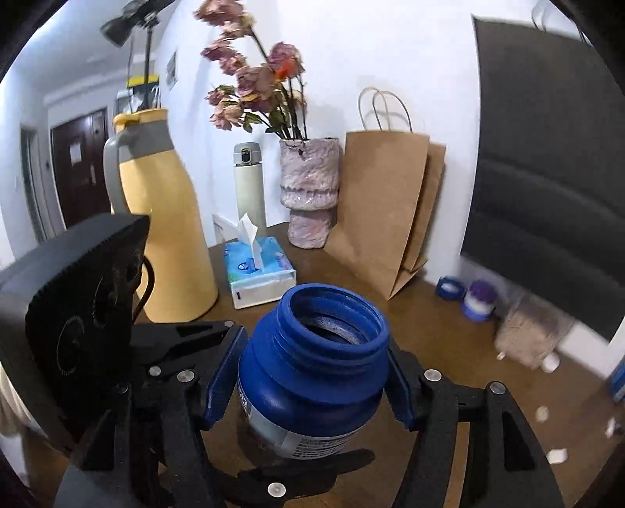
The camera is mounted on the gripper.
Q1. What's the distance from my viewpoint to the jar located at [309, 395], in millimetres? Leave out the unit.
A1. 72

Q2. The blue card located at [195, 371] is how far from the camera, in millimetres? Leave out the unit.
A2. not visible

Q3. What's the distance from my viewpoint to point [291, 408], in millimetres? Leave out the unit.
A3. 75

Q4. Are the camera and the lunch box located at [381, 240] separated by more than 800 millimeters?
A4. lunch box not found

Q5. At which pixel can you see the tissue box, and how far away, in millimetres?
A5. [256, 274], 346 millimeters

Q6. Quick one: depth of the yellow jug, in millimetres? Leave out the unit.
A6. 260

